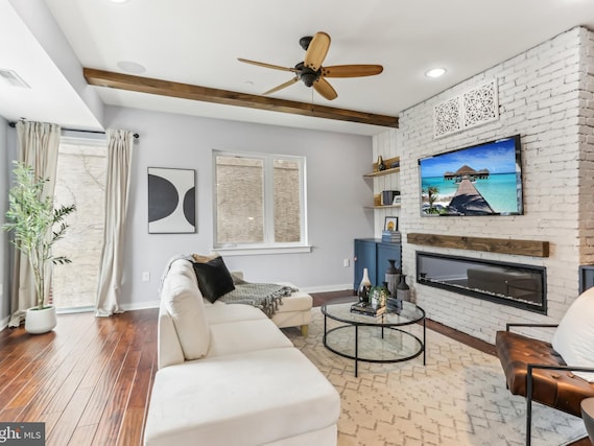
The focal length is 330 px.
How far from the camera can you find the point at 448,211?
3.68 m

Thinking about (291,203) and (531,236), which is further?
(291,203)

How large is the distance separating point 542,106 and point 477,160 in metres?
0.71

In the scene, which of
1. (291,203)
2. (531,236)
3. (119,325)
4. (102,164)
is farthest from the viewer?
(291,203)

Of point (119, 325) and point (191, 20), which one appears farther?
point (119, 325)

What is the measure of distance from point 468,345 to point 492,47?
2.77 meters

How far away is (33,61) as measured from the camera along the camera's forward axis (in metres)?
2.48

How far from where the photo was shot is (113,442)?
5.90 ft

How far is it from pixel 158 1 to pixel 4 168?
2.92 metres

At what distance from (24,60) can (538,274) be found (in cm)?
443

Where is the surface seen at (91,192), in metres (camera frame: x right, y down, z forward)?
(-2.72, -0.40, 4.44)

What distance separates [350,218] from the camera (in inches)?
221

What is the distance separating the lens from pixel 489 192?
126 inches

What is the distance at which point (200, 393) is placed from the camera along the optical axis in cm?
149

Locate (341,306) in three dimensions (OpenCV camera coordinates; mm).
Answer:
(423, 780, 3055)

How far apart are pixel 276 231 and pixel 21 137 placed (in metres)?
3.33

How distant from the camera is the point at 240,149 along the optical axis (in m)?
4.93

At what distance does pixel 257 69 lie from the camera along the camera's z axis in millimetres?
3338

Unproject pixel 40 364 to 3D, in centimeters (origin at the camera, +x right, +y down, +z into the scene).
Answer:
(-212, 117, 278)

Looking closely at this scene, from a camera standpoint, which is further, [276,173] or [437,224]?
[276,173]

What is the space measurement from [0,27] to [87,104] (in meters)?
1.46

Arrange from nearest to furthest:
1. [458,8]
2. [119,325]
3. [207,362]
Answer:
[207,362] → [458,8] → [119,325]

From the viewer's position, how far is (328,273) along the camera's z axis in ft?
17.9
